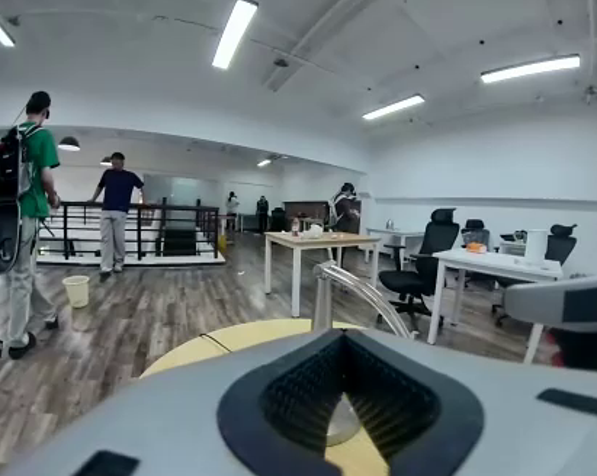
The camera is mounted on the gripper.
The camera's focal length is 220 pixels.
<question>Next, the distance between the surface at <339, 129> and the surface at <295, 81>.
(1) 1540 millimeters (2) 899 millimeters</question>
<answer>(1)</answer>
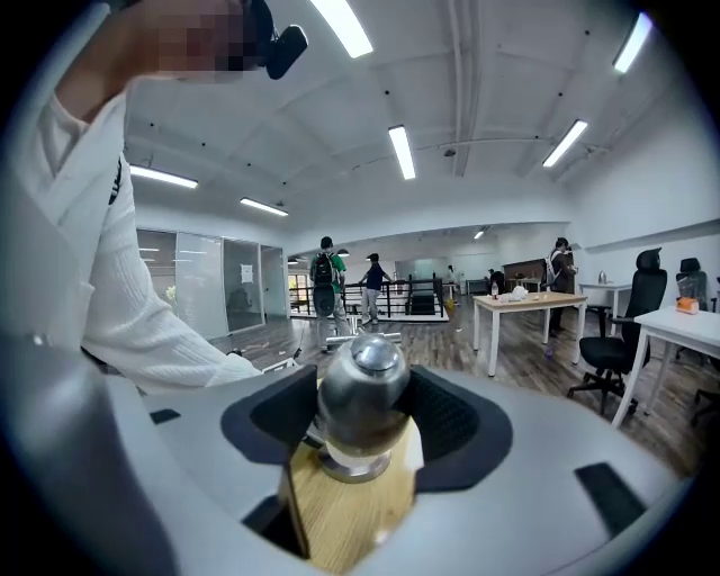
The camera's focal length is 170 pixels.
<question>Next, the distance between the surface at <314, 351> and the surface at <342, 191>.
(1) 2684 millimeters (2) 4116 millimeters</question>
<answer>(2)</answer>
